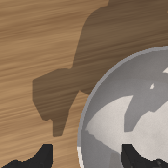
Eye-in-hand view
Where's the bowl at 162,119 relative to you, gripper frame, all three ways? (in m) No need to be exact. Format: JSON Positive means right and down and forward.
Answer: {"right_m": 0.09, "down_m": -0.02, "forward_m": 0.03}
